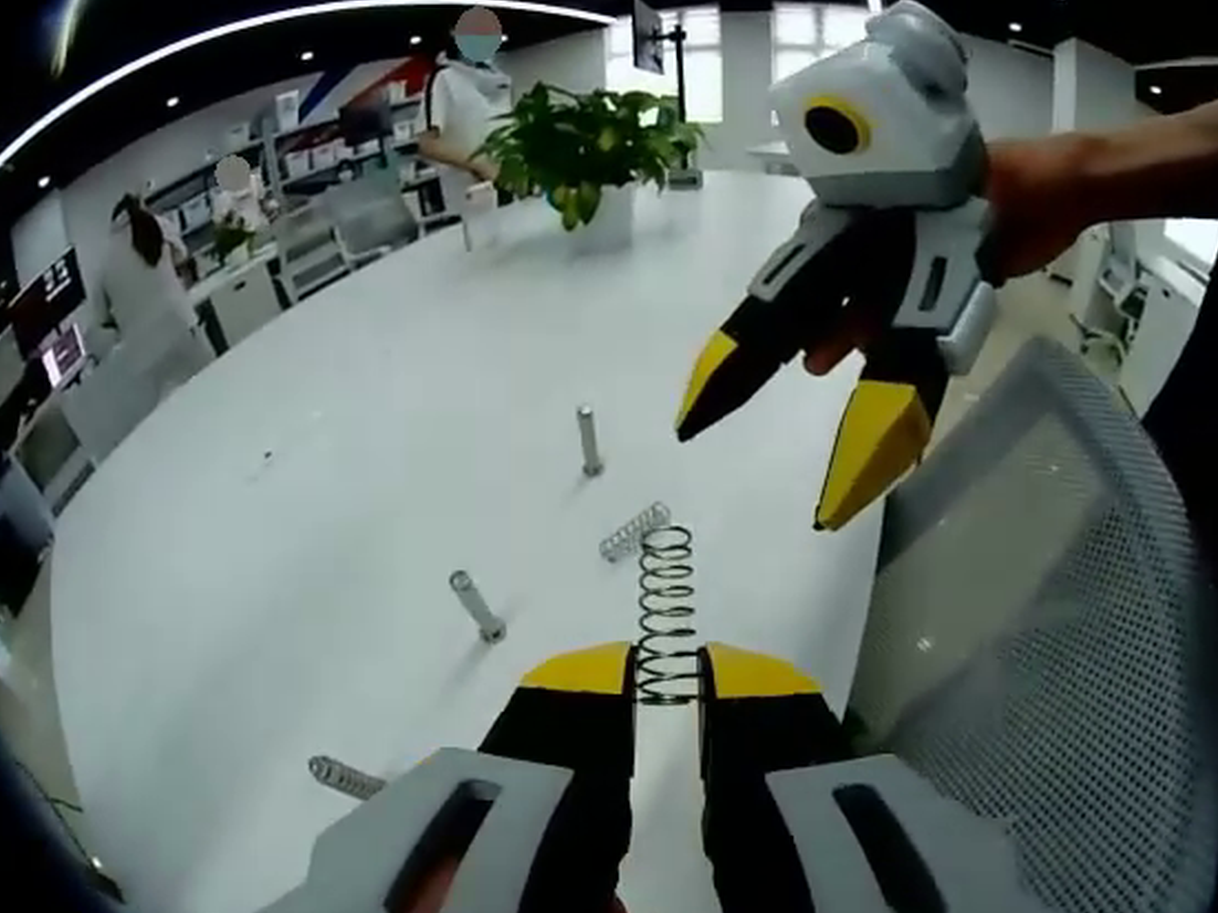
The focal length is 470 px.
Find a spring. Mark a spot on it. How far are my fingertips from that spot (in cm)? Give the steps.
Where the fingertips would meet: at (688, 651), depth ≈ 11.6 cm
Spring: at (626, 538), depth ≈ 30.3 cm
Ahead = object depth − fingertip depth = 30.3 − 11.6 = 18.7 cm
Right of the fingertips ≈ -3.6 cm
Down from the fingertips ≈ 1.2 cm
Distance = √(ahead² + right² + down²) = √(18.7² + (-3.6)² + 1.2²) = 19.1 cm
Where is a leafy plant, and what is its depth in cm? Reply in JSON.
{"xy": [567, 144], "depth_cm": 64.4}
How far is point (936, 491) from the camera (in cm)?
29.2
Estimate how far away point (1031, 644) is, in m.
0.170
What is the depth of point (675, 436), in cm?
38.9
